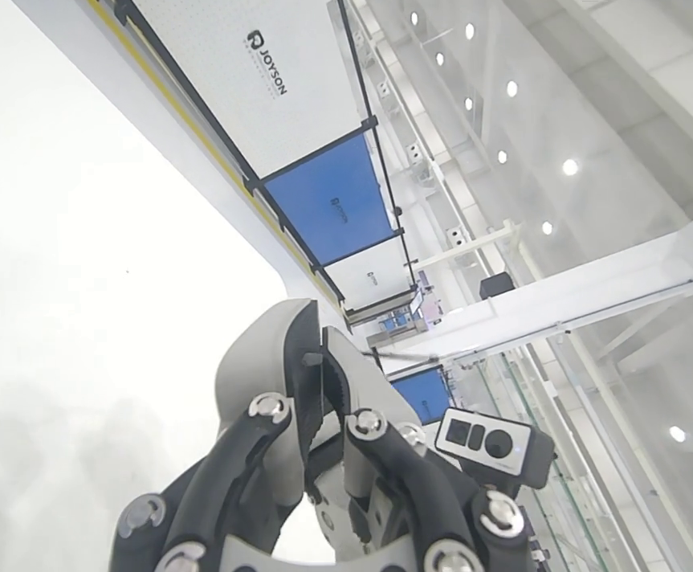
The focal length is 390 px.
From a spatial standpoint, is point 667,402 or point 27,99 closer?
point 27,99

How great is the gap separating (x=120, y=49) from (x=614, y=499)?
5.901 m

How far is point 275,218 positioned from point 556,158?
308.7 centimetres

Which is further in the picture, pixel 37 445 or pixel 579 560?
pixel 579 560

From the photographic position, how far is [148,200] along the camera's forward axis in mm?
398

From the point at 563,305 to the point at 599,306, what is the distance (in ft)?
0.755

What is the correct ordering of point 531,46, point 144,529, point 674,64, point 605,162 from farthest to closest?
point 531,46 > point 605,162 > point 674,64 > point 144,529

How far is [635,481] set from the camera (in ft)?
12.791

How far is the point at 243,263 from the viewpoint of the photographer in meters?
0.605

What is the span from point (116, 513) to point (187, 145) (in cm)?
213.4

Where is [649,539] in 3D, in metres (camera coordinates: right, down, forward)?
(3.268, 2.713, 3.816)

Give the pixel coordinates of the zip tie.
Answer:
(397,357)

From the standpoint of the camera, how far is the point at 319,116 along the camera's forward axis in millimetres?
2368

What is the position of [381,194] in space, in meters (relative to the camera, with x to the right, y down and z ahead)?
(0.275, -0.715, 3.042)

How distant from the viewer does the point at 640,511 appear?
12.499 ft

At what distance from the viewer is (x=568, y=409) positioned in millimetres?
4559

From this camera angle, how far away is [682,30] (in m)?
3.037

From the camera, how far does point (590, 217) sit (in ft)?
12.794
